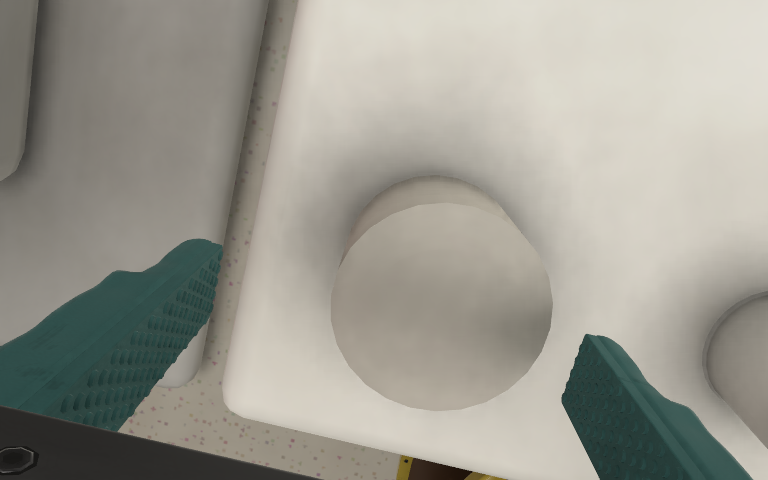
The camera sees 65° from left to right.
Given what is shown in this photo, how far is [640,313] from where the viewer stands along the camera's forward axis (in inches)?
10.60

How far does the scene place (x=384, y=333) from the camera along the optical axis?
205 millimetres

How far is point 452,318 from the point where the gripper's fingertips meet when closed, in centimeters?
2.7

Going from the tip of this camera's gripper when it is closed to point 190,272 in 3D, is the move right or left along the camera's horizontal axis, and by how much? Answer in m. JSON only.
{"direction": "left", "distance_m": 0.052}

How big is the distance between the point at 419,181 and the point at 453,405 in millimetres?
88

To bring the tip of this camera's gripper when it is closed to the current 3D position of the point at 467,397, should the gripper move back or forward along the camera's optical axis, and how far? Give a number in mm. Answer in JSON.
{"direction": "forward", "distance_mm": 27}

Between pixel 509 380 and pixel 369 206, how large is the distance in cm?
8.8

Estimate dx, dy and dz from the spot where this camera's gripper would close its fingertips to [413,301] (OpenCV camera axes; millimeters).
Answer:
(6, -5, 18)

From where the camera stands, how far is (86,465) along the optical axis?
0.212 ft

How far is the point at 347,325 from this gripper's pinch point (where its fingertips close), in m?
0.027

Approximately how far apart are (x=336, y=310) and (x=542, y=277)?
0.070 m

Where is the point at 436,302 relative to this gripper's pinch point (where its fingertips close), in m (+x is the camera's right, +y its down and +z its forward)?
(0.014, -0.005, 0.018)

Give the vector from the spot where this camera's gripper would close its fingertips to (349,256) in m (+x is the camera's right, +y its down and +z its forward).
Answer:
(-0.015, -0.020, 0.019)

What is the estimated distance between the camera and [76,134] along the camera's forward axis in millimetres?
1077

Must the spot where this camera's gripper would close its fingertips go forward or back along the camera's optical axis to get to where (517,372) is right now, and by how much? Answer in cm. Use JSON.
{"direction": "forward", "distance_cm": 2.6}

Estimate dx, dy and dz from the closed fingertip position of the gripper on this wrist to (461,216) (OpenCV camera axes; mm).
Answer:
(21, -33, 13)

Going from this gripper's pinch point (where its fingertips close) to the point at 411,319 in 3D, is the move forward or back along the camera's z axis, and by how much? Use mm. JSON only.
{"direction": "forward", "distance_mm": 19}

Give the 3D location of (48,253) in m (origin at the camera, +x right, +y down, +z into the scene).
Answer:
(-0.627, 0.025, 1.135)

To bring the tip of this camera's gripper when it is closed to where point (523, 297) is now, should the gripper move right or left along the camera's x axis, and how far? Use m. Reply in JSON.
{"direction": "right", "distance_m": 0.042}

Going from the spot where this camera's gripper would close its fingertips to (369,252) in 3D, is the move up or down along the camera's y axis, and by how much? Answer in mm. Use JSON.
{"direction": "up", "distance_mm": 22}
